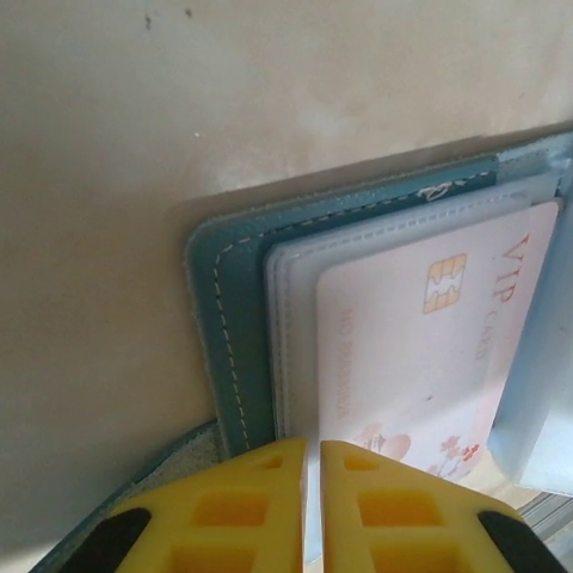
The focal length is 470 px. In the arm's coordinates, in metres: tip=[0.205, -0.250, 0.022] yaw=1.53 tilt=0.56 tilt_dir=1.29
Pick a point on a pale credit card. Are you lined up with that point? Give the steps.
Pale credit card: at (420, 319)
Spot straight below the gripper: (290, 428)
Error right in the image ~ 0.025 m
Error up in the image ~ 0.026 m
Image right, in the arm's axes = (cos(yaw), sin(yaw)) = (cos(1.53), sin(1.53)) = (0.041, 0.999)
Image up, in the arm's axes = (-sin(yaw), cos(yaw)) = (-0.999, 0.041)
Move = error right * image right + error up * image up = 0.025 * (0.041, 0.999) + 0.026 * (-0.999, 0.041) = (-0.025, 0.026) m
New position = tip + move = (0.205, -0.250) + (-0.025, 0.026) = (0.180, -0.224) m
Distance to move = sqrt((-0.025)**2 + 0.026**2) = 0.036 m
Lined up (within 0.02 m)? 0.036 >= 0.02, so no
